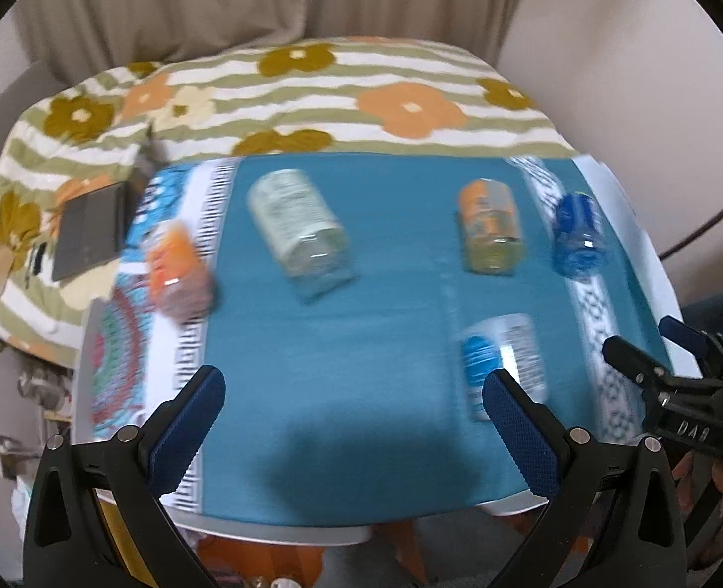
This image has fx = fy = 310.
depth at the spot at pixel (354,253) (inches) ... 11.8
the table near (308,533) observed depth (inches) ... 7.4
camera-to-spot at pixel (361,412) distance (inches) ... 9.4
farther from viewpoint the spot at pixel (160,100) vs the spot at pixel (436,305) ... spot at pixel (160,100)
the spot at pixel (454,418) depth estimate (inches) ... 9.4
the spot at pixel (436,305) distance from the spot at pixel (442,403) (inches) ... 3.6
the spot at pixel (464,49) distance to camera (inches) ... 41.6
